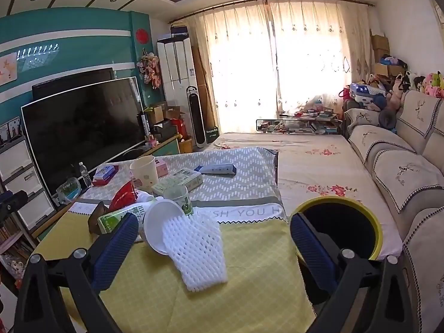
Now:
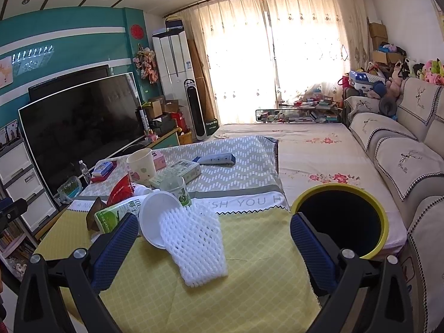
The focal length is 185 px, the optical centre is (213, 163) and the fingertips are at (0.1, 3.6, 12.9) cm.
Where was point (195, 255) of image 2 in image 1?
[197, 261]
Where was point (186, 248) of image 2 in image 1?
[188, 254]
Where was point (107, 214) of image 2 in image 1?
[111, 219]
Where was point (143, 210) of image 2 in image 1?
[148, 218]
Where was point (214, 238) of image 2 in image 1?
[215, 246]
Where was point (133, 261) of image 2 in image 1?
[135, 265]
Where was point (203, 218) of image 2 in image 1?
[205, 226]
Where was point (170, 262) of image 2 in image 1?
[172, 268]
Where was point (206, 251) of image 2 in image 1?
[207, 258]
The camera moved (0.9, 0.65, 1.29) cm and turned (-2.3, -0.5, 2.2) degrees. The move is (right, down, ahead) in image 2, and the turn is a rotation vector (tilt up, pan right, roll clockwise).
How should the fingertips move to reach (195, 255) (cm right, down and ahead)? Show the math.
Match in image 1: (197, 261)
Lens distortion: too large to triangulate
Depth by eye ≈ 23.5 cm
Right of the camera ≈ -2.5 cm
Down from the camera ≈ 12.8 cm
Offset = (right, down, depth) − fingertips = (-2.5, 12.8, 23.5) − (0.1, 3.6, 12.9) = (-2.6, 9.2, 10.6) cm
Between the fingers? no
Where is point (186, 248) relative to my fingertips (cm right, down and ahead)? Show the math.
Match in image 1: (188, 254)
Lens distortion: too large to triangulate
Depth by eye ≈ 24.8 cm
Right of the camera ≈ -3.9 cm
Down from the camera ≈ 12.3 cm
Offset = (right, down, depth) − fingertips = (-3.9, 12.3, 24.8) − (0.1, 3.6, 12.9) = (-4.0, 8.7, 11.9) cm
Between the fingers? no
